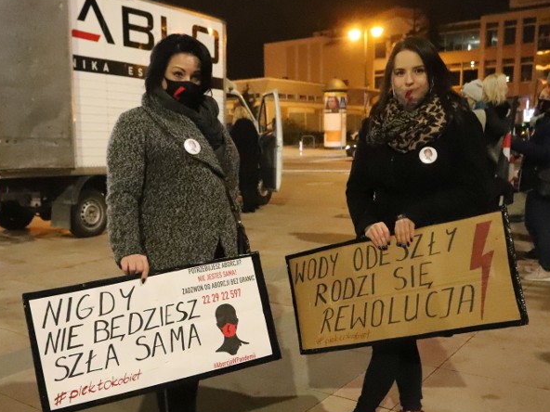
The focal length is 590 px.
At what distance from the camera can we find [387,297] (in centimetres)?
272

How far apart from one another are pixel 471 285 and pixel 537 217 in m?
3.72

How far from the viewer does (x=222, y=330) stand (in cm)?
267

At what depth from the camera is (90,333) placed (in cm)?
240

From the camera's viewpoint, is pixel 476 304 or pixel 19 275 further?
pixel 19 275

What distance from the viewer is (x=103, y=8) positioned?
321 inches

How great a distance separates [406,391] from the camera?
115 inches

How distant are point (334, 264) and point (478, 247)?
0.65 m

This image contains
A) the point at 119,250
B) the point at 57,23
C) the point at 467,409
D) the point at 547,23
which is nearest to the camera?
the point at 119,250

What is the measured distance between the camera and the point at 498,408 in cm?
332

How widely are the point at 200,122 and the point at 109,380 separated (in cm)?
119

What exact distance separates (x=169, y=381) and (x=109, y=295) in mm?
468

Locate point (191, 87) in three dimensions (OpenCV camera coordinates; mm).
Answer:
(-367, -521, 2627)

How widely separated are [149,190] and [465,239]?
1370 mm

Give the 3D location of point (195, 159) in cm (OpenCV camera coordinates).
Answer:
(-35, -20, 259)

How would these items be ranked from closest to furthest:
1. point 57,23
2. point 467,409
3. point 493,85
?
point 467,409 → point 493,85 → point 57,23

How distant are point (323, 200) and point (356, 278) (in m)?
9.90

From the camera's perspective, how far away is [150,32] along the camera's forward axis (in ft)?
29.2

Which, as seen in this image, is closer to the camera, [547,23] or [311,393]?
[311,393]

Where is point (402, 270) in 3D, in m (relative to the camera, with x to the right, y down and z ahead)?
(0.57, 0.29, 2.69)

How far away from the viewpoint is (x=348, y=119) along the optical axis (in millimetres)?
50056

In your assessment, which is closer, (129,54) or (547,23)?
(129,54)

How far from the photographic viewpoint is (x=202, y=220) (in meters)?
2.64
